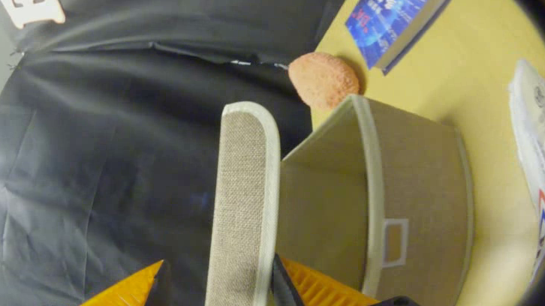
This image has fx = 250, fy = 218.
[request] What distance is there between pixel x=152, y=24 and pixel x=58, y=78 (millimeters)? Number only.
[reply] 514
[request] What distance is there between pixel x=284, y=217 and pixel x=73, y=238 (millimeters)? Number only.
[reply] 720
[request] What distance is there between pixel x=147, y=175 and pixel x=191, y=16 (millimeters)? Number only.
[reply] 635
[request] I want to know how far pixel x=73, y=238 is from the camera. (in millimeters) Number only.
[reply] 560
[request] the depth at pixel x=284, y=217 (millimeters)? Number only.
[reply] 351
[request] Would you say pixel x=152, y=24 is behind pixel x=398, y=80, depth-wise, from the camera's view?
[reply] Yes.
[request] In this photo, does pixel x=58, y=78 lie less than 450 millimetres from the point the shot was taken from?
[reply] No.
